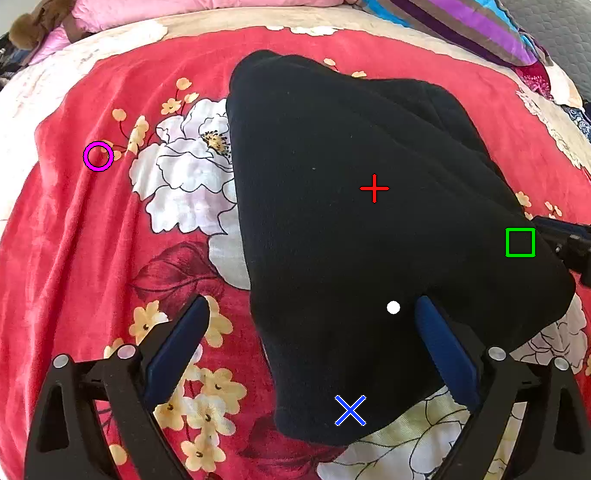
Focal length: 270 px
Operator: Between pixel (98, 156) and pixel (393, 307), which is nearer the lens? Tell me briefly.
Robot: It looks like pixel (393, 307) is nearer.
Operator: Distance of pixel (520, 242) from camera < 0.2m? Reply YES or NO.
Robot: YES
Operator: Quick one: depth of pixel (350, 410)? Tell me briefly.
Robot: Looks like 0.089m.
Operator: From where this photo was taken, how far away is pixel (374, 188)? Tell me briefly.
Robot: I'd estimate 0.109m.
